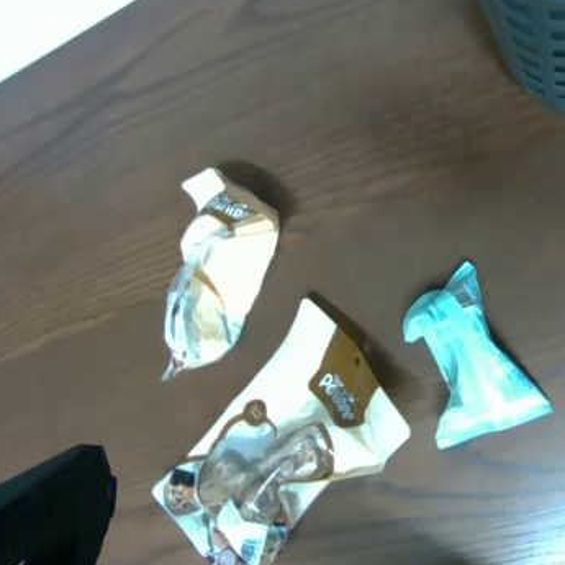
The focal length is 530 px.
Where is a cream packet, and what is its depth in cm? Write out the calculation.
Pixel: (230, 239)
Edge pixels: (210, 360), (233, 183)
Span in pixels = √((233 - 210)² + (360 - 183)²) = 178 px
True span ≈ 16.3 cm
Depth = focal length · true span / span in pixels = 530 · 16.3 / 178 = 48.5 cm
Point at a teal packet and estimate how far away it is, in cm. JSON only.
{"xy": [498, 400], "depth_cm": 38.0}
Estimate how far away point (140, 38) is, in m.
0.59
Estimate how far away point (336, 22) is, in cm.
51.4
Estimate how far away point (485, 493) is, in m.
0.41
